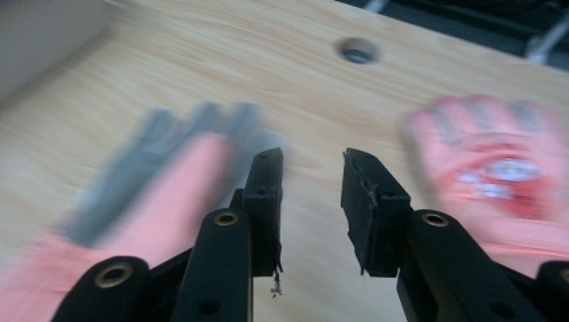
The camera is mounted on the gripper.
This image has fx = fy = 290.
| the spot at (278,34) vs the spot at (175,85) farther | spot at (278,34) |
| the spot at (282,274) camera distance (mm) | 198 |
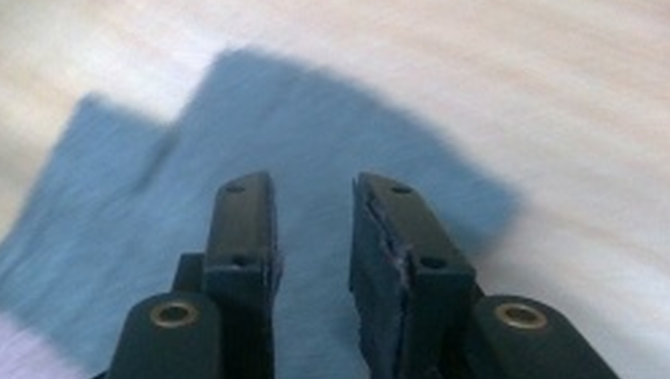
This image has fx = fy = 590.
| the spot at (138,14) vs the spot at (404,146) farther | spot at (138,14) |
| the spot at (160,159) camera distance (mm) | 175 |
